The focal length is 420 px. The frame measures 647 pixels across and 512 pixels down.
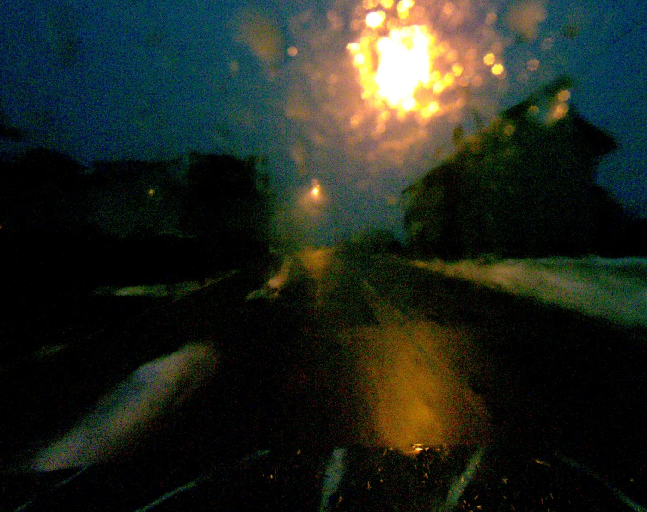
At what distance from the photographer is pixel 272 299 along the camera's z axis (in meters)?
10.3

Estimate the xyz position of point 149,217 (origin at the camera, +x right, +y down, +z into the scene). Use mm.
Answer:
(-13693, -3036, 33637)

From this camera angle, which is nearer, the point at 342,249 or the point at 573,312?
the point at 573,312

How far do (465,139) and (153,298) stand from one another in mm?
31533

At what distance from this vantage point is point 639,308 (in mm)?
7579

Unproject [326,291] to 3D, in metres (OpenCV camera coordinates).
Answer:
(0.10, 1.03, 12.39)

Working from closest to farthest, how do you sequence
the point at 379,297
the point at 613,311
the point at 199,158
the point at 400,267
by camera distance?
the point at 613,311 → the point at 379,297 → the point at 199,158 → the point at 400,267

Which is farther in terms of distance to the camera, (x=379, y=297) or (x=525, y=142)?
(x=525, y=142)

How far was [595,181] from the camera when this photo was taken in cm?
2721

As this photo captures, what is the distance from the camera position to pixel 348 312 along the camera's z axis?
29.9 feet

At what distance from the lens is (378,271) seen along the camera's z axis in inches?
778

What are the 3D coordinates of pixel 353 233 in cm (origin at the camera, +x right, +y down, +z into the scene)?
(445, -326, 6110)

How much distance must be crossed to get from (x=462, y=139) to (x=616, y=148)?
11590mm

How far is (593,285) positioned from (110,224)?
3035 centimetres

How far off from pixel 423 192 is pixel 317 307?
1041 inches

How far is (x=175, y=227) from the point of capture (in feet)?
129

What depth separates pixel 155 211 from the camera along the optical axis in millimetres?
33877

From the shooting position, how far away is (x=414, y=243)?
37.2 metres

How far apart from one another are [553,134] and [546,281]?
2038cm

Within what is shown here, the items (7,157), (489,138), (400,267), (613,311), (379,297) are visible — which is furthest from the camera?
(7,157)

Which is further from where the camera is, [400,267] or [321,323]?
[400,267]

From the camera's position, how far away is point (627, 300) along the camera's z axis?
8200 millimetres

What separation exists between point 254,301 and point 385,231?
4865cm
